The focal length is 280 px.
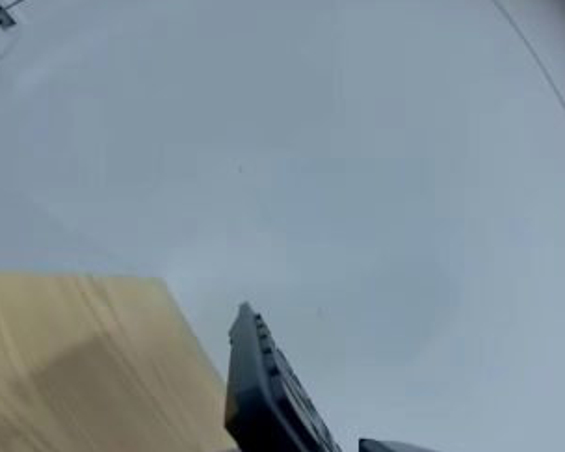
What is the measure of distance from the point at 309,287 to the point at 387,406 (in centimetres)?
32.4

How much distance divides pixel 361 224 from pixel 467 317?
32.9 cm

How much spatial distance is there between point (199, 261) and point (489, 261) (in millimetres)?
619

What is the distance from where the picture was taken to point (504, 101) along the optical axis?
0.578 meters

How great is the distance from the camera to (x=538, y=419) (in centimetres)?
50.0

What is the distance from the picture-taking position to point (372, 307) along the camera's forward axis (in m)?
0.522

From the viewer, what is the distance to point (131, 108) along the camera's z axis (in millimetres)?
527

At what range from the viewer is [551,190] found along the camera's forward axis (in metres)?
0.543

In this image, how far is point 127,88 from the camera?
1.742 feet

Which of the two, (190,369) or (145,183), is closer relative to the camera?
(190,369)

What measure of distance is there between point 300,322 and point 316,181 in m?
0.272

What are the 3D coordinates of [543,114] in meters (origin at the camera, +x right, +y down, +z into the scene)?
(0.660, -0.347, 0.575)

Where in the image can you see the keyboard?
[277,400]

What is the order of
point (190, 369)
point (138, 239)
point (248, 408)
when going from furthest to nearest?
1. point (138, 239)
2. point (190, 369)
3. point (248, 408)

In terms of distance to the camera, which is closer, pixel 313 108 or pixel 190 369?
pixel 190 369

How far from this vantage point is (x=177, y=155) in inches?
20.79

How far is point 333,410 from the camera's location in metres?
0.487

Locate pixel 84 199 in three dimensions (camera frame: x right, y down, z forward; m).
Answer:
(-0.374, -0.067, 0.500)
